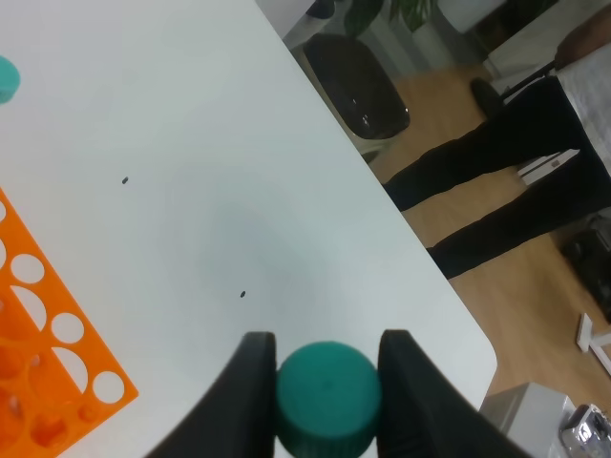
Measured from the camera, the spot at x=327, y=202 is 562 mm away.
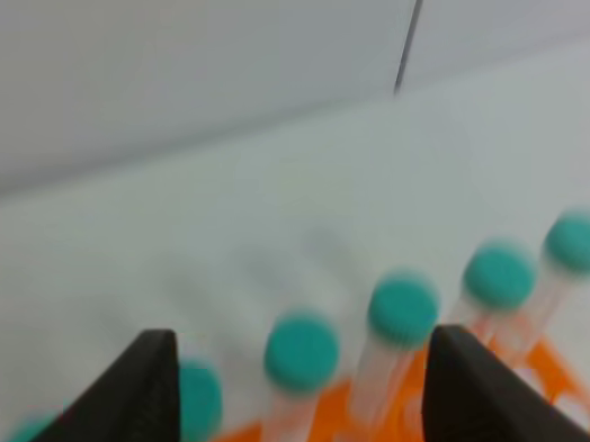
Measured from the camera, the spot at x=37, y=61 is 352 mm away.
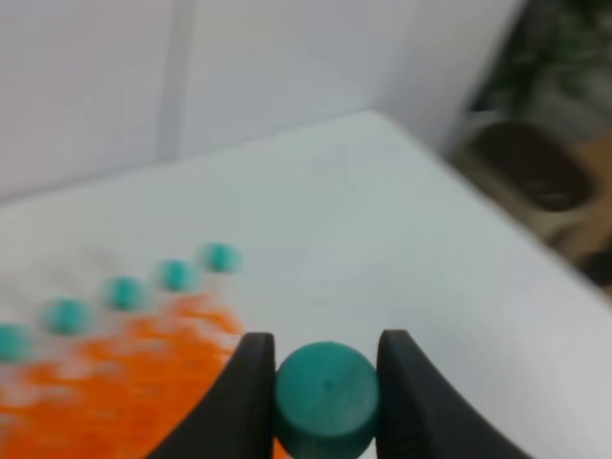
Measured from the camera, the spot at x=343, y=275 is 553 mm away.
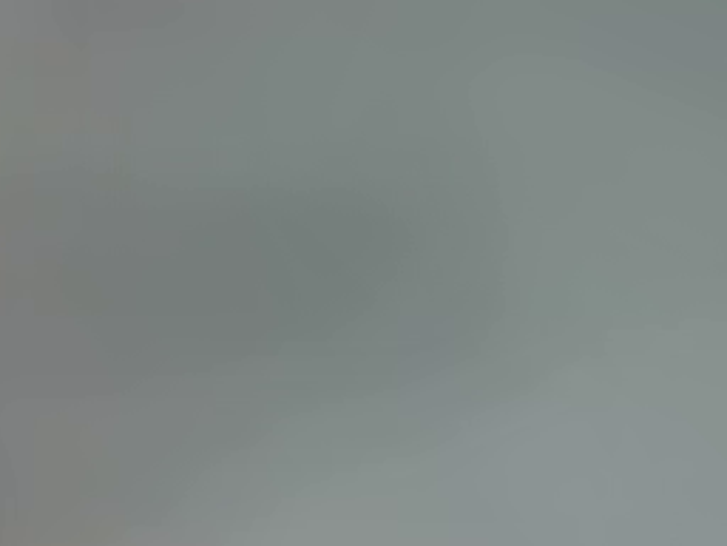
Measured from the camera, the spot at x=339, y=245 is 406 mm away.
